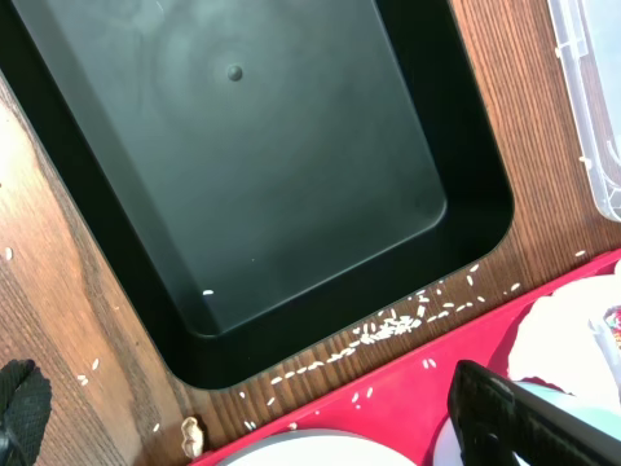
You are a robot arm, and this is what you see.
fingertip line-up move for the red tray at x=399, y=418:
9.5 centimeters right; 14.7 centimeters down
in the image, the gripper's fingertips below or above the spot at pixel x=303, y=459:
above
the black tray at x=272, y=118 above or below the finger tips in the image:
above
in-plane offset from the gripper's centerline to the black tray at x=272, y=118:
1.3 centimeters right; 2.9 centimeters up
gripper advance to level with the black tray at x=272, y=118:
15.5 centimeters
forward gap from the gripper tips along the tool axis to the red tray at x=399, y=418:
11.4 centimeters
